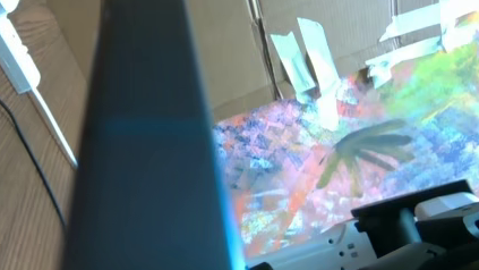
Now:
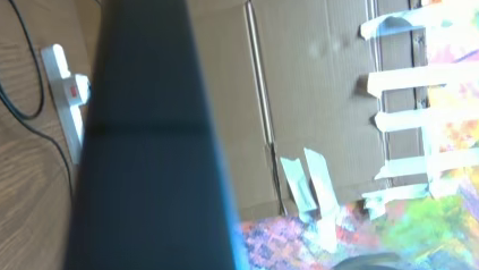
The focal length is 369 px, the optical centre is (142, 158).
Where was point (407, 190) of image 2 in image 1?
[416, 47]
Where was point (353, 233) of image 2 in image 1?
[356, 105]
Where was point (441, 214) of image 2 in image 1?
[452, 69]
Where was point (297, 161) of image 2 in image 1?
[290, 35]
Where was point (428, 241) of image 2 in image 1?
[437, 100]
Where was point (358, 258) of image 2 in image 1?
[361, 131]
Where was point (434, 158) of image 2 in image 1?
[450, 3]
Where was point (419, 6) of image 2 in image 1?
out of view
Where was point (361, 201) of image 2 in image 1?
[365, 69]
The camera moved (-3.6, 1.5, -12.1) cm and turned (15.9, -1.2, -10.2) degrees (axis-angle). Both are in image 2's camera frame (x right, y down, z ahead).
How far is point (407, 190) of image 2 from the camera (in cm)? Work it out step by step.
Match in image 1: (416, 47)
Lens distortion: small
Corrected for the turn = (416, 47) rotated by (-15.9, 1.2, 10.2) degrees = (427, 201)
Disparity in x = 427 − 407 = 20 px
Pixels from centre = 427 − 142 = 285 px
Depth = (focal length × move right − pixels from centre × move ahead) ÷ disparity = (369 × (-3.6) − 285 × (-12.1)) ÷ 20 = (-1328.4 − (-3448.5)) ÷ 20 = 2120.1 ÷ 20 = 106.0 cm
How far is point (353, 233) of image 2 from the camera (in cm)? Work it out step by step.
Match in image 1: (356, 105)
Lens distortion: small
Corrected for the turn = (356, 105) rotated by (-15.9, 1.2, 10.2) degrees = (366, 248)
Disparity in y = 248 − 233 = 15 px
Pixels from centre = 248 − 158 = 90 px
Depth = (focal length × move down − pixels from centre × move ahead) ÷ disparity = (369 × 1.5 − 90 × (-12.1)) ÷ 15 = (553.5 − (-1089)) ÷ 15 = 1642.5 ÷ 15 = 109.5 cm
